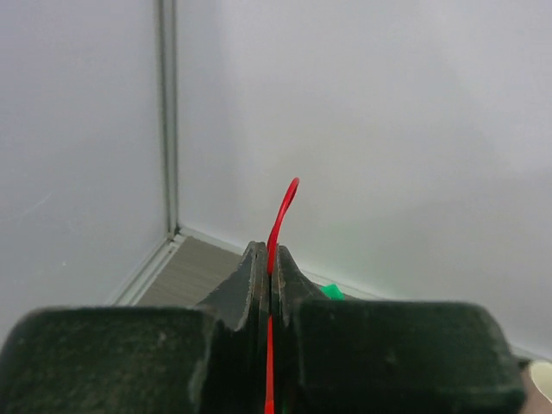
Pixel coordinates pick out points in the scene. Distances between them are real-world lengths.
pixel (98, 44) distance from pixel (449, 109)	54 cm
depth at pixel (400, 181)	64 cm
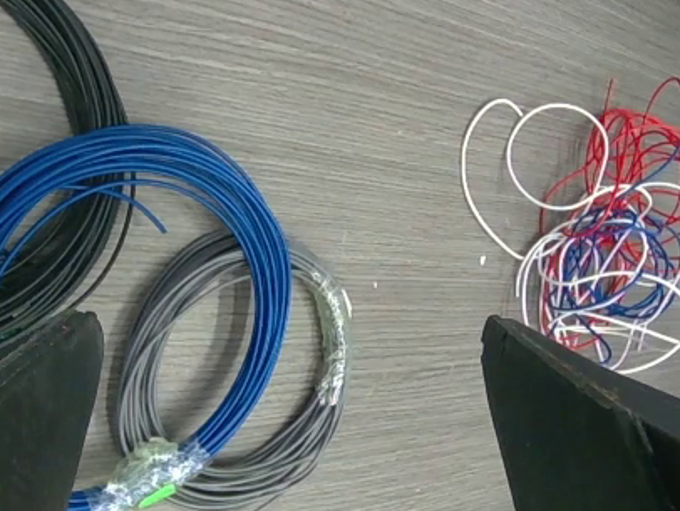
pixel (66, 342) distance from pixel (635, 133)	43 cm
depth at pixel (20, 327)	22 cm
